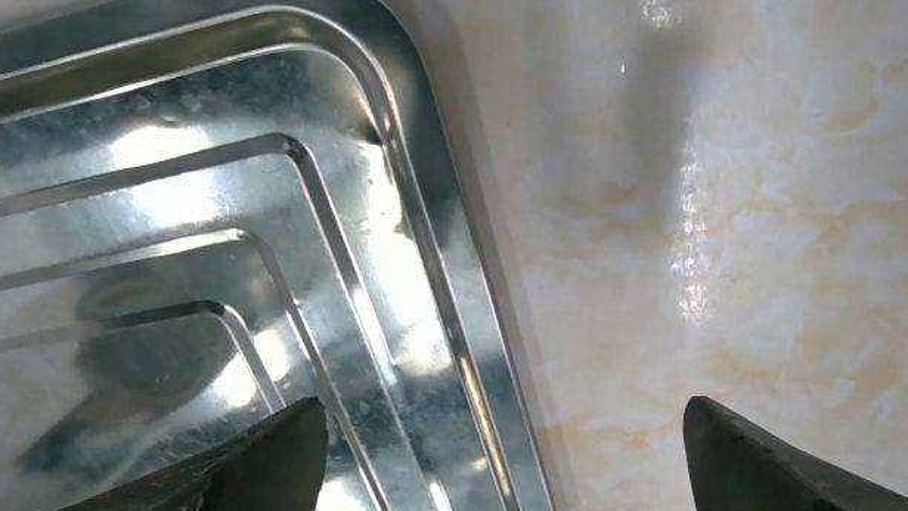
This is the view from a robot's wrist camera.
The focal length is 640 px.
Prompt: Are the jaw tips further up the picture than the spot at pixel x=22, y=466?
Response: yes

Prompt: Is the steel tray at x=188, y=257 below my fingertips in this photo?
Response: no

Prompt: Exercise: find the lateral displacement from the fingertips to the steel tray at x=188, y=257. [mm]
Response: left: 100

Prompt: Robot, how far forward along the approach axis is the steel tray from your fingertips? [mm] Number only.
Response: 63

